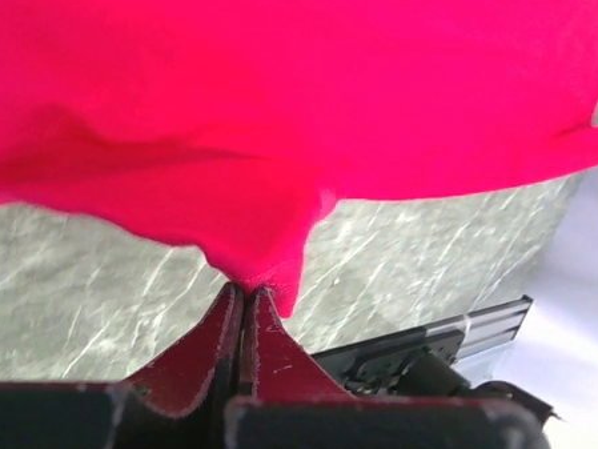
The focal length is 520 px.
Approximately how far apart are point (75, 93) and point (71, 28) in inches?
1.08

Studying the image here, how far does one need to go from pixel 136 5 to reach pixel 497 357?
29.11 inches

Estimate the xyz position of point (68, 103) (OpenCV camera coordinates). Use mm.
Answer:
(-102, -54, 225)

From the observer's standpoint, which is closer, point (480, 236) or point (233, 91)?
point (233, 91)

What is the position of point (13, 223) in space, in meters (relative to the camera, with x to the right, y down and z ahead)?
(-0.133, -0.001, 0.235)

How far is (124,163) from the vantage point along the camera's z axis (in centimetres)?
25.7

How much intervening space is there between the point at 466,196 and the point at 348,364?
0.195 meters

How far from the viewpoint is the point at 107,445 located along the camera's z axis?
34 mm

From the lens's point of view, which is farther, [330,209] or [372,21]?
[330,209]

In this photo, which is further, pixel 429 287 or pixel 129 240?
pixel 429 287

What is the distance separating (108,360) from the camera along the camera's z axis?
30.8 cm

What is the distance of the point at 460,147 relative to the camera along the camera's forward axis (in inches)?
17.64

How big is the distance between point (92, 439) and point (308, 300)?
0.383 m

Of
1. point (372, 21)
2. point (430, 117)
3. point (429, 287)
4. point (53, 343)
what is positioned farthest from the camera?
point (429, 287)

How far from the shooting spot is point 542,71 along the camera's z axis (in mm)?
484

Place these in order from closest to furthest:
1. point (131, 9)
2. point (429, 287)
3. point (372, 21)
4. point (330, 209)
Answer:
point (131, 9) < point (372, 21) < point (330, 209) < point (429, 287)

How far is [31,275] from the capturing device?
0.251m

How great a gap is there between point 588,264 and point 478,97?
398mm

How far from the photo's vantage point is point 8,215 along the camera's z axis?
231mm

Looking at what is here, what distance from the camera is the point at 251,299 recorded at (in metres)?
0.131

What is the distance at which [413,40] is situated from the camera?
0.351 meters

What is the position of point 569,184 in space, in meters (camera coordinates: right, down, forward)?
(0.334, -0.049, 0.663)

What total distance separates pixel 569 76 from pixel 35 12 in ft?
1.609
